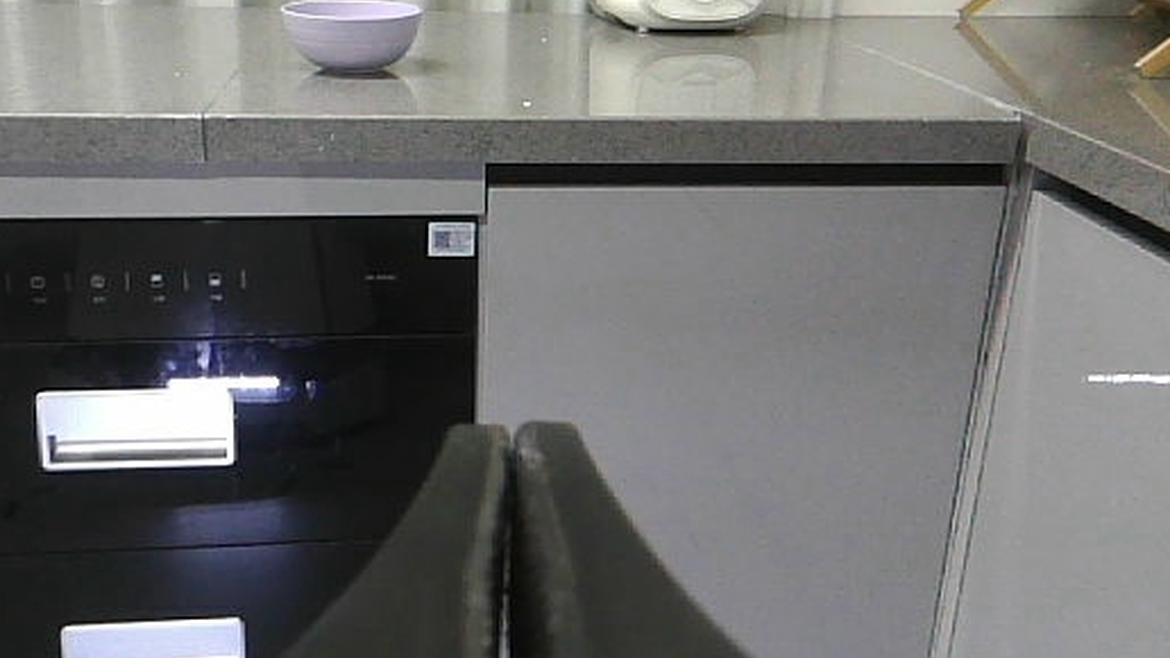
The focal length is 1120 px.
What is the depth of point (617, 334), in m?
0.965
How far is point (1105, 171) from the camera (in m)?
0.861
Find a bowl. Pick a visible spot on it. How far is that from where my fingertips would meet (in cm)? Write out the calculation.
Where the fingertips would meet: pixel (518, 507), depth ≈ 12.0 cm
Bowl: pixel (348, 35), depth ≈ 99.6 cm
Forward = object depth − fingertip depth = 99.6 − 12.0 = 87.6 cm
Right of the fingertips ≈ -15.0 cm
Down from the fingertips ≈ -19.9 cm
Distance = √(forward² + right² + down²) = √(87.6² + (-15.0)² + (-19.9)²) = 91.1 cm
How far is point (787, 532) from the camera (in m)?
1.044
